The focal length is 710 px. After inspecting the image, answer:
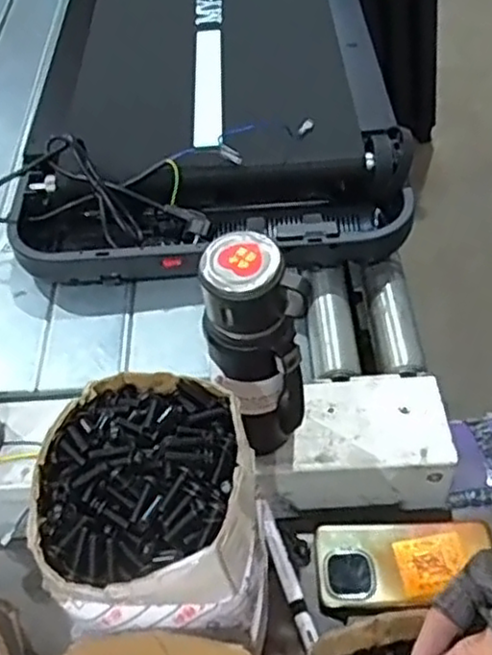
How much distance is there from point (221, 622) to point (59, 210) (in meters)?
0.523

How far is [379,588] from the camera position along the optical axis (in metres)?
0.659

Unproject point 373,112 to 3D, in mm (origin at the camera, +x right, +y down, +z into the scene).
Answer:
(163, -275, 907)

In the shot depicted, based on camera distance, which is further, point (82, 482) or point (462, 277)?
point (462, 277)

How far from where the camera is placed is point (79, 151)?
81.9 cm

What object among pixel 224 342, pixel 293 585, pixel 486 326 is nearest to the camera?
pixel 224 342

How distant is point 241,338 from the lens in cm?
55.6

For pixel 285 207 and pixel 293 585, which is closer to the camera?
pixel 293 585

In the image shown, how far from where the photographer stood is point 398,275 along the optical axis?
82.1cm

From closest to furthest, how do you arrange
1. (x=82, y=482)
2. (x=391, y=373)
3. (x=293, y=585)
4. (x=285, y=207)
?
(x=82, y=482), (x=293, y=585), (x=391, y=373), (x=285, y=207)

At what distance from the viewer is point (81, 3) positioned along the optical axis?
112.6cm

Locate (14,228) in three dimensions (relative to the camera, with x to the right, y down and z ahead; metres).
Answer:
(-0.273, -0.118, 0.829)

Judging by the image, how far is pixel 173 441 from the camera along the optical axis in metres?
0.490

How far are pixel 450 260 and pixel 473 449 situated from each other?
2.503 ft

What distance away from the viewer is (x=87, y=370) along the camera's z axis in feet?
2.583

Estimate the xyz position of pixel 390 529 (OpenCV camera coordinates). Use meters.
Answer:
(0.137, 0.192, 0.693)

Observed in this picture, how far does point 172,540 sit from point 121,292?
41.7 centimetres

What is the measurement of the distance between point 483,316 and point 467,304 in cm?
4.9

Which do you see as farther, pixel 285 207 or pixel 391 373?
pixel 285 207

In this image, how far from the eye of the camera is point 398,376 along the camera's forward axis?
74.0 centimetres

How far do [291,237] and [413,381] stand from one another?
0.654 ft

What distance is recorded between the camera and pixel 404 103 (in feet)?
6.171
